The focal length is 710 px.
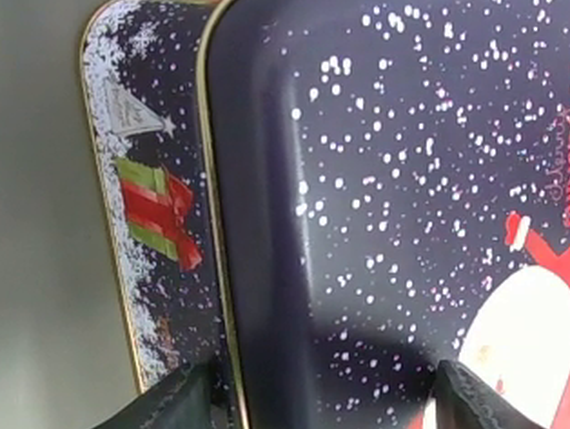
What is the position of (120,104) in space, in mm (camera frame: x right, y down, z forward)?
(-30, -20, 134)

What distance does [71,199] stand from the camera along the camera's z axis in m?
0.15

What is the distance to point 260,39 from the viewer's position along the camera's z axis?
4.16 inches

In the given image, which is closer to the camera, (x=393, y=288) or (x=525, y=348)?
(x=393, y=288)

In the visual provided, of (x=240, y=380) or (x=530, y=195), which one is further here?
(x=530, y=195)

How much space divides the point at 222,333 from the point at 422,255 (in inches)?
1.58

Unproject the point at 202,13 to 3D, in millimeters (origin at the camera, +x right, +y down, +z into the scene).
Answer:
(-13, -31, 115)

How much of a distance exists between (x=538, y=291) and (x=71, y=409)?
0.378 feet

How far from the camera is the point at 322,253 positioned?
0.382ft

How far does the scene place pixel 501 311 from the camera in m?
0.16

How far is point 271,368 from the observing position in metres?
0.12

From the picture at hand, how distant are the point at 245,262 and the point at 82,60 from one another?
5.7cm

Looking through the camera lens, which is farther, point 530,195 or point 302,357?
point 530,195

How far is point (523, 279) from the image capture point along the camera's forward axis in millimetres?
160

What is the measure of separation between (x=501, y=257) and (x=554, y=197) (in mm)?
23

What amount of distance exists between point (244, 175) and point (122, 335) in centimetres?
7.7

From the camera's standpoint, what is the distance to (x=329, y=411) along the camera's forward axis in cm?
12.6

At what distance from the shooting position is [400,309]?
0.435 feet

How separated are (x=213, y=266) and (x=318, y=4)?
47 millimetres

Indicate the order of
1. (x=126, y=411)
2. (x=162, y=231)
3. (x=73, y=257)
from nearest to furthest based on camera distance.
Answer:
(x=126, y=411), (x=162, y=231), (x=73, y=257)

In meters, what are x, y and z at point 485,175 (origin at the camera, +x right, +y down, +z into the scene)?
(0.040, -0.008, 0.141)

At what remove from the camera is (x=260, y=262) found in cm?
11.6

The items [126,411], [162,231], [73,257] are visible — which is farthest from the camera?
[73,257]
